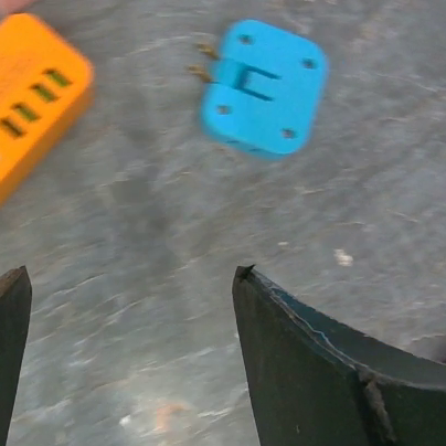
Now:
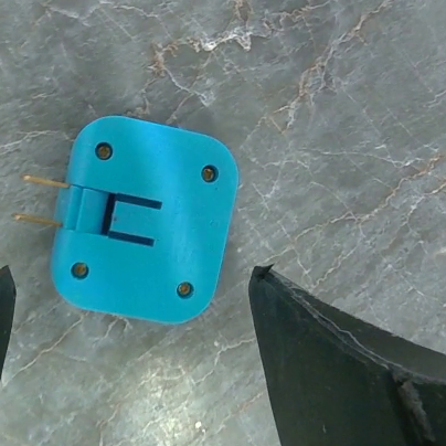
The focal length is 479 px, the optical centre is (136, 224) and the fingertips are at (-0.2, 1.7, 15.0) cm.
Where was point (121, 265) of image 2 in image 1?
[250, 111]
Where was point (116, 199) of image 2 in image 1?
[250, 69]
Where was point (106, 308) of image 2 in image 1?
[238, 135]
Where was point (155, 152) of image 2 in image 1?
[277, 46]
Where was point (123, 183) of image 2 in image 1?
[255, 61]
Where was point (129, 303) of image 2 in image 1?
[253, 135]
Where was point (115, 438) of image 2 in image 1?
[225, 243]
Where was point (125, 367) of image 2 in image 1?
[238, 193]
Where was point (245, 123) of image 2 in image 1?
[329, 48]
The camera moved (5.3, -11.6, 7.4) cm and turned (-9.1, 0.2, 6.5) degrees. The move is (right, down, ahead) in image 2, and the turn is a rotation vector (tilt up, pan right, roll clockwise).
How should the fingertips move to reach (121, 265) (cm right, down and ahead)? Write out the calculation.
Same point in image 1: (250, 111)
Lens distortion: small
With the camera's turn undone = (250, 111) rotated by (9.1, -0.2, -6.5) degrees = (236, 14)
Parallax in y = 14 - 265 = -251 px
Pixels from centre = 14 - 224 = -210 px
Depth = (focal length × move down - pixels from centre × move ahead) / parallax = (479 × (-11.6) - (-210) × 7.4) / (-251) = (-5556.4 - (-1554)) / (-251) = -4002.4 / (-251) = 15.9 cm
Right of the camera = (x - centre x) × depth / focal length = (121 - 136) × 15.9 / 479 = -0.5 cm
Down from the camera = (y - centre y) × depth / focal length = (265 - 224) × 15.9 / 479 = 1.4 cm
From the fingertips = (right, down, depth) - fingertips = (-0.5, 1.4, 15.9) - (-0.2, 1.7, 15.0) = (-0.3, -0.3, 0.9) cm
Between the fingers? maybe
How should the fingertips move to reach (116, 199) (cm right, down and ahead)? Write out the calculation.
Same point in image 1: (250, 69)
Lens distortion: small
With the camera's turn undone = (250, 69) rotated by (9.1, -0.2, -6.5) degrees = (232, -33)
Parallax in y = -33 - 199 = -232 px
Pixels from centre = -33 - 224 = -257 px
Depth = (focal length × move down - pixels from centre × move ahead) / parallax = (479 × (-11.6) - (-257) × 7.4) / (-232) = (-5556.4 - (-1901.8)) / (-232) = -3654.6 / (-232) = 15.8 cm
Right of the camera = (x - centre x) × depth / focal length = (116 - 136) × 15.8 / 479 = -0.7 cm
Down from the camera = (y - centre y) × depth / focal length = (199 - 224) × 15.8 / 479 = -0.8 cm
From the fingertips = (right, down, depth) - fingertips = (-0.7, -0.8, 15.8) - (-0.2, 1.7, 15.0) = (-0.5, -2.5, 0.8) cm
Between the fingers? no
